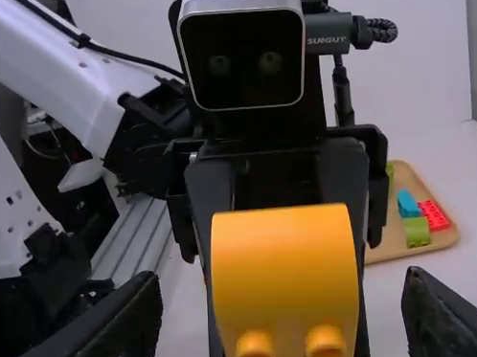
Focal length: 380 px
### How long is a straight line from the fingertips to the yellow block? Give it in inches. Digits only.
0.7

